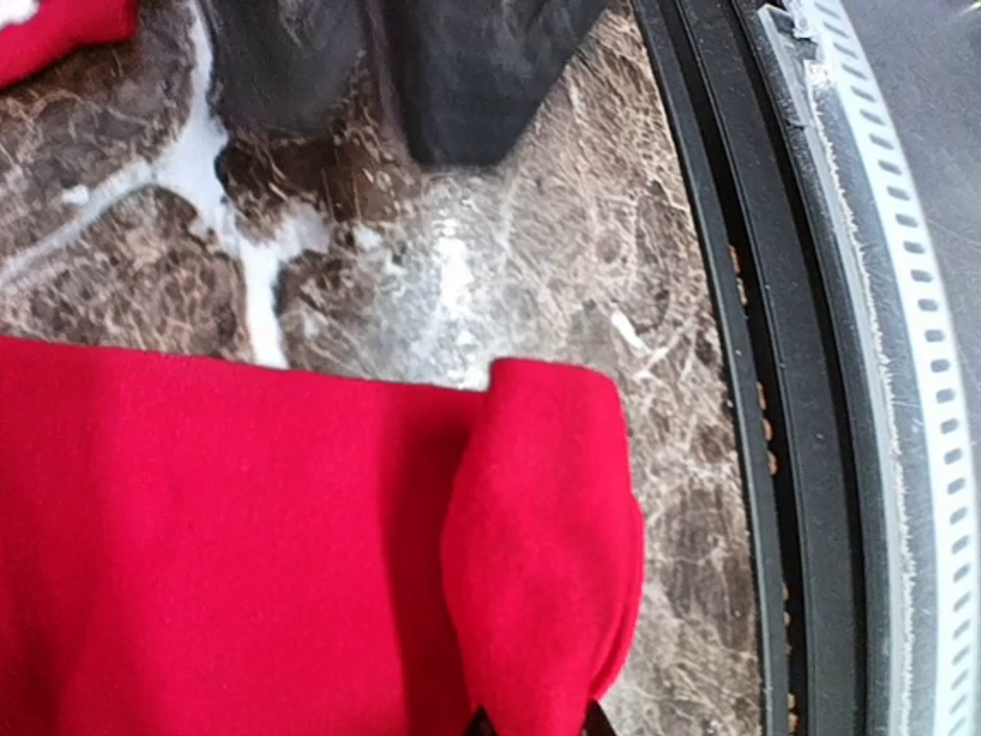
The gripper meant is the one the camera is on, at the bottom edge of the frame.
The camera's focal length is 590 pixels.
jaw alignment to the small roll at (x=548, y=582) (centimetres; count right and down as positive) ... [0.1, -3.2]
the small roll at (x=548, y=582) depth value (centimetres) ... 7.7
